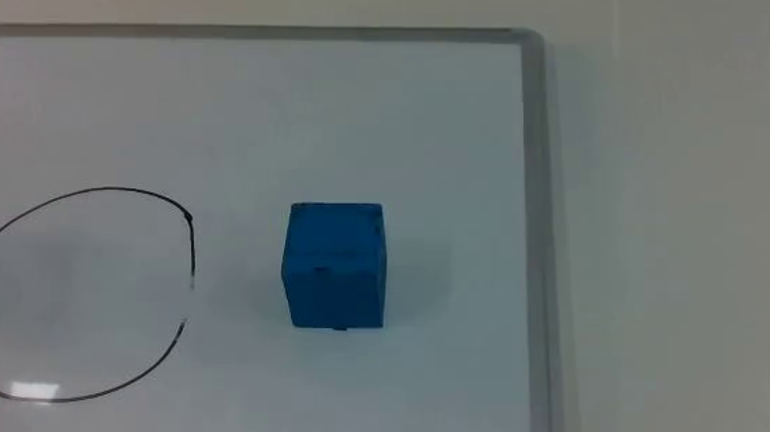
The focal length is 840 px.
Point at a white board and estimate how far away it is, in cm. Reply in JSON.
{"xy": [240, 129], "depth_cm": 57.6}
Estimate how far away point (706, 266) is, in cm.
49.1
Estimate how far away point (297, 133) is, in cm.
57.2
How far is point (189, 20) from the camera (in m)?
0.674
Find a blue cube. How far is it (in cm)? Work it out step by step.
Position in the image: (335, 244)
Opposite edges: (333, 204), (333, 327)
Apparent size = 327 - 204 = 123 px
Actual size ~ 6.7 cm
Distance = focal length * actual size / apparent size = 840 * 6.7 / 123 = 45.8 cm
